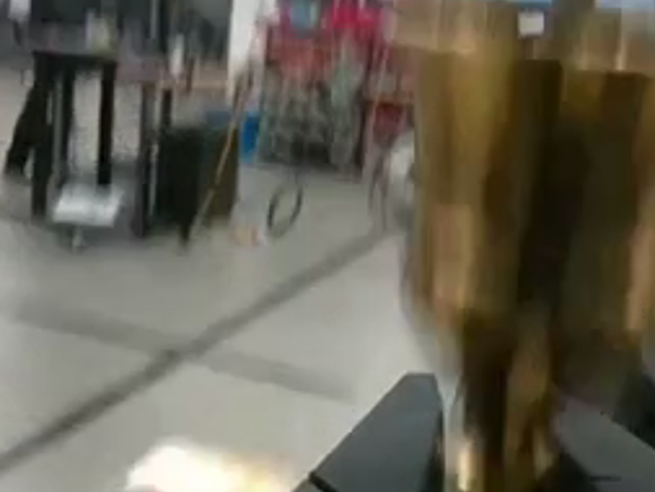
1. Tell me the distance from the camera to point (348, 60). I need it in meters. Leave out the unit.
4.35
2. Estimate the camera's range to the gold holder at pixel (550, 128). I need it in meters. Leave out the unit.
0.07
3. Depth to point (330, 133), please. I need it in meters. Leave out the unit.
4.49
4. Judging by depth only, is point (366, 462) nearer to the viewer than point (11, 423)? Answer yes or no.
yes
5. how far away is point (78, 340) from the camera in this shot
I need it in meters. Leave out the unit.
3.03
6. is point (286, 348) more distant from the lens than point (340, 71)
Answer yes or no.
no
